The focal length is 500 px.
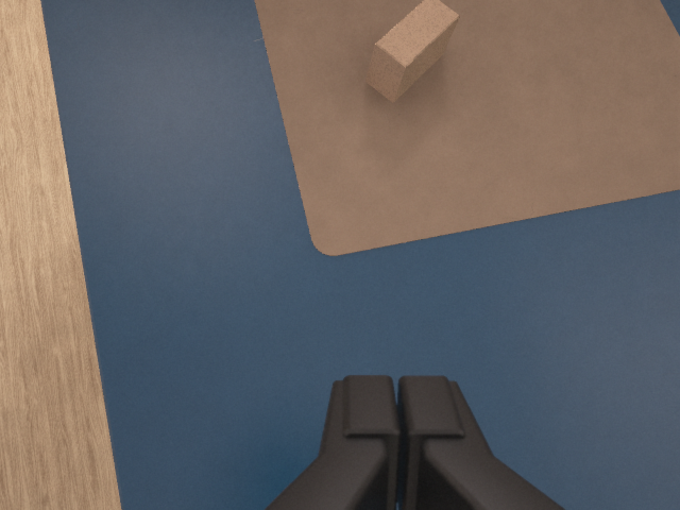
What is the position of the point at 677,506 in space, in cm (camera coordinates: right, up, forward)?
(19.1, -14.2, 28.3)

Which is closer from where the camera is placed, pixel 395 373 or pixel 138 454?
pixel 138 454

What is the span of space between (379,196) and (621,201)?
17.1 centimetres

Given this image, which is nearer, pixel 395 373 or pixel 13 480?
pixel 395 373

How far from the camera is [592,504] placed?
278 millimetres

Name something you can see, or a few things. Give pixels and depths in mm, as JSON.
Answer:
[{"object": "box", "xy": [410, 48], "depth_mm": 320}]

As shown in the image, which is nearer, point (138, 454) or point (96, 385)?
point (138, 454)

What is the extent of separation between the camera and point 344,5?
375 mm

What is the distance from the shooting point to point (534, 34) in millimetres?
388

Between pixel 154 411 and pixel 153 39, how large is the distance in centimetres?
24.7

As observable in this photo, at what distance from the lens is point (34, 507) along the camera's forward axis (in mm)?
971

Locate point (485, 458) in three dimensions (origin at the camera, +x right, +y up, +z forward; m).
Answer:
(0.022, -0.031, 0.077)

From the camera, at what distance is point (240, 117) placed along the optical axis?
0.33 m

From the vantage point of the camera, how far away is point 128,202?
0.30 m

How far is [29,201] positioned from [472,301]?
119.2cm

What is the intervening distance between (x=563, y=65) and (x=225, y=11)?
0.26m

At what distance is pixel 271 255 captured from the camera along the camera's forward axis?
304mm

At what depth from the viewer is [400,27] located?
0.33m
